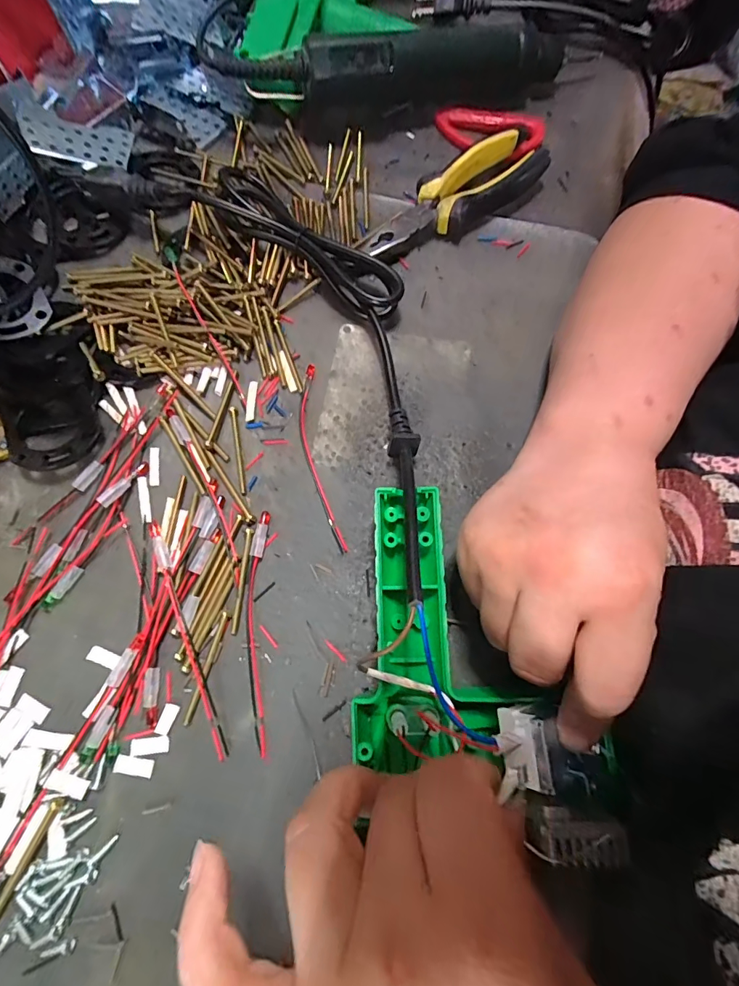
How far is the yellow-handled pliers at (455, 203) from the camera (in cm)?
31.4
